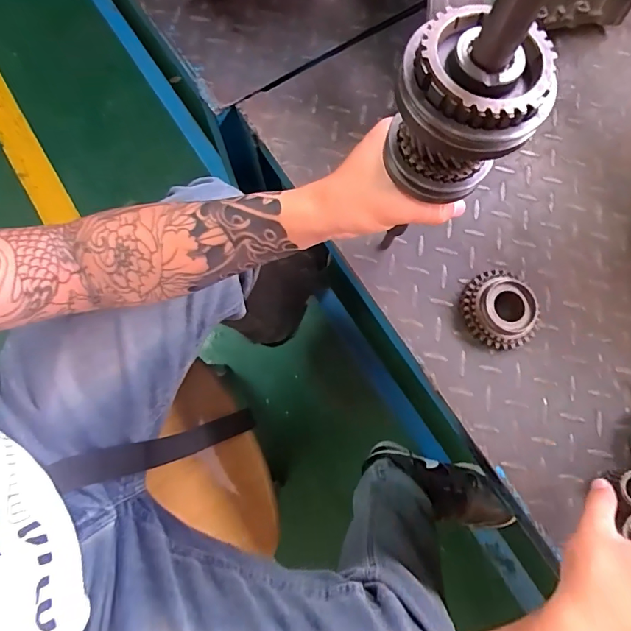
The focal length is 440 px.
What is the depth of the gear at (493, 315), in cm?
43.9
